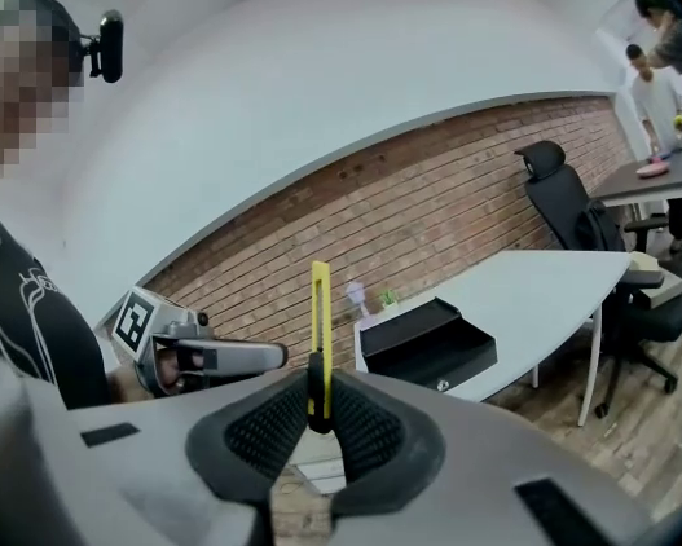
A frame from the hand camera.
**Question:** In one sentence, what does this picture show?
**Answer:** It shows a wrist-level view of a gripper holding a slim yellow and black tool in a room with a brick wall, a white table and a black office chair.

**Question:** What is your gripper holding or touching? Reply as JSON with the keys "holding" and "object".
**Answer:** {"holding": true, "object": "slim yellow and black utility knife"}

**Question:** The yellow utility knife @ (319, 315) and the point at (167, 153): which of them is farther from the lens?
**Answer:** point at (167, 153)

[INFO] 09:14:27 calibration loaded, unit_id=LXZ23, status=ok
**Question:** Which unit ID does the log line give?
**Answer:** The unit ID is LXZ23.

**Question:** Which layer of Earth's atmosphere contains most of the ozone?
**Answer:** The stratosphere

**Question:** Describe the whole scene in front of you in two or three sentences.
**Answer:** A gripper in the foreground holds a slim yellow and black tool upright, with a white table carrying an open black box beyond it. On the left is a person in a black top with another gripper device bearing a black-and-white marker, and a brick wall with a white section above runs across the back. On the right there is a black office chair on a wood-look floor, with other people standing by a darker table.

